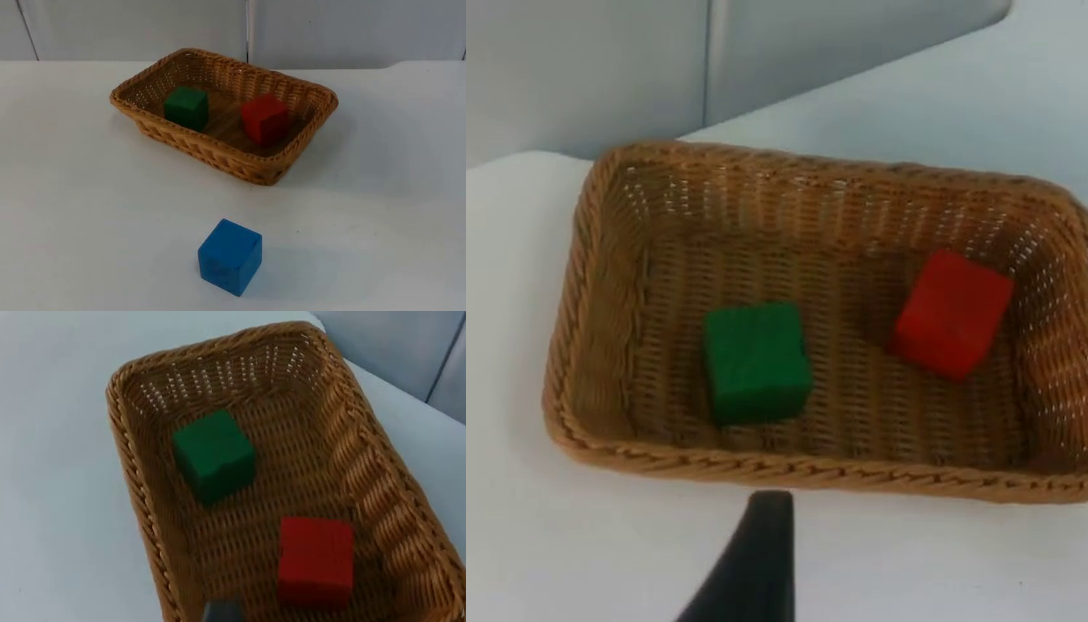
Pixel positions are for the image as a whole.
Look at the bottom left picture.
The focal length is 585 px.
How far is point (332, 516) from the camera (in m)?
0.470
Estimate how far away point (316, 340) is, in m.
0.495
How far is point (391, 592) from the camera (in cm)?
43.5
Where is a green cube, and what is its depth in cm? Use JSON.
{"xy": [215, 455], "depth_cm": 44.3}
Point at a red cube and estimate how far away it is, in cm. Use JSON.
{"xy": [314, 560], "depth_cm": 39.6}
